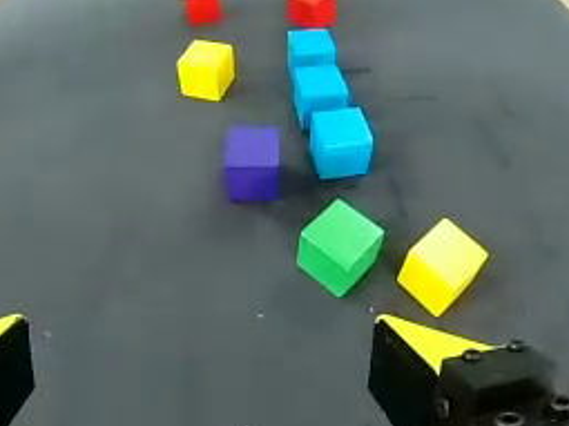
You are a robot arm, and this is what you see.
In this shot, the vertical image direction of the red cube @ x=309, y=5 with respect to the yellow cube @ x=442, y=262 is up.
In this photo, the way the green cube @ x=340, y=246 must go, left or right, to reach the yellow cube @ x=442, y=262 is right.
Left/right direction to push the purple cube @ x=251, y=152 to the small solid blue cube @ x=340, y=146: right.
